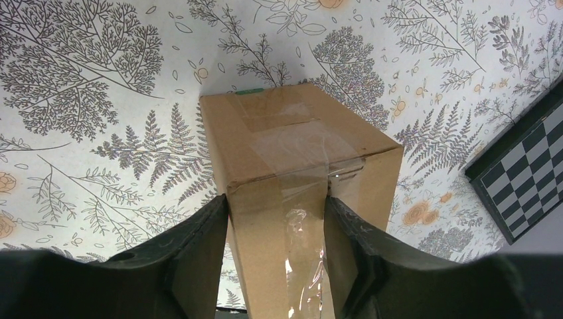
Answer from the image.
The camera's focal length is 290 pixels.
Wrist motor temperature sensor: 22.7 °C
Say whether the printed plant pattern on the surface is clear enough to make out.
Yes, clear enough
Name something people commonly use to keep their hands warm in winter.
Gloves or mittens
How far away from the viewer does the box near (293, 153) sit?
roughly 145 millimetres
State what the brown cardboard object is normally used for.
It is normally used for packing, storing or shipping things.
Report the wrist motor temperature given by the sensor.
The wrist motor temperature is 22.7 °C.
depth of the surface at (119, 239)
roughly 257 millimetres
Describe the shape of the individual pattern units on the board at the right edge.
Small squares
Which object, the surface at (229, 203) or the surface at (465, 232), has more distance to the camera?
the surface at (465, 232)
